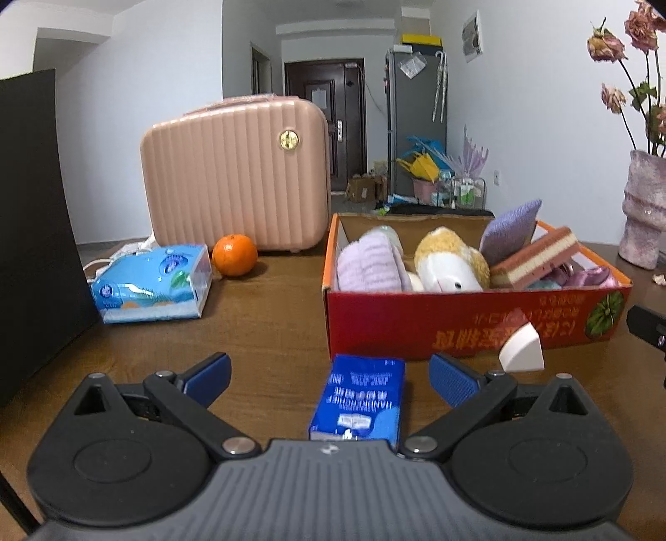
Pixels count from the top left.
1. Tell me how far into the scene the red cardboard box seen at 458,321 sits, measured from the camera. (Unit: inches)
9.1
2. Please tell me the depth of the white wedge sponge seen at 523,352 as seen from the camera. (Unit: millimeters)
220
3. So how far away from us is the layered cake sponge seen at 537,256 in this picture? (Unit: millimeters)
267
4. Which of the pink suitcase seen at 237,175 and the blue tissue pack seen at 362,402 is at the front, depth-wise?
blue tissue pack
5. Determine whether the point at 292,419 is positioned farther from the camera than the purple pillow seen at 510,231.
no
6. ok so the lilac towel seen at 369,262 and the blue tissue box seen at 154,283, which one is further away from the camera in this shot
blue tissue box
